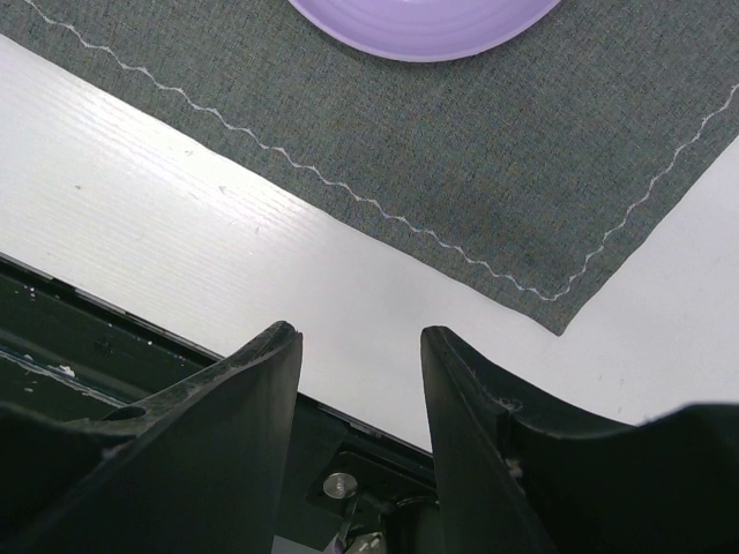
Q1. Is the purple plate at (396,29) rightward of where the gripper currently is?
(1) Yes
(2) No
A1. 1

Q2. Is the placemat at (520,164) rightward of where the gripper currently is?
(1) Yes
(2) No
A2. 1

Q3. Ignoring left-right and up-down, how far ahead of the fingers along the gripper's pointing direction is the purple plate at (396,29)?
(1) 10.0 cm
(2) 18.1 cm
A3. 2

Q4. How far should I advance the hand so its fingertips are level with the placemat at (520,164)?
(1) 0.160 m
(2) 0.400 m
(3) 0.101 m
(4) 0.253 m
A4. 1

